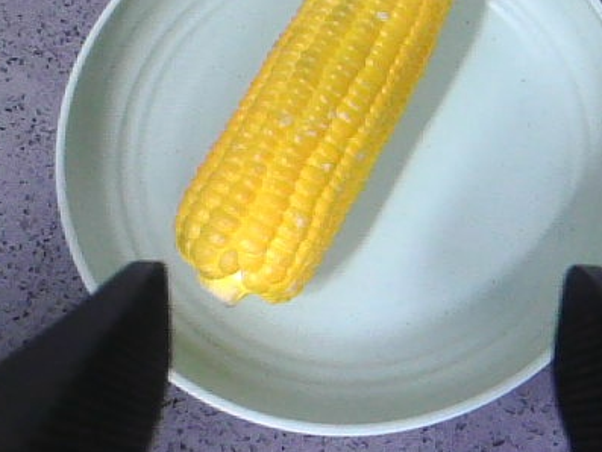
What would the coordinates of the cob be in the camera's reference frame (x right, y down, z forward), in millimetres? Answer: (-29, 21, 215)
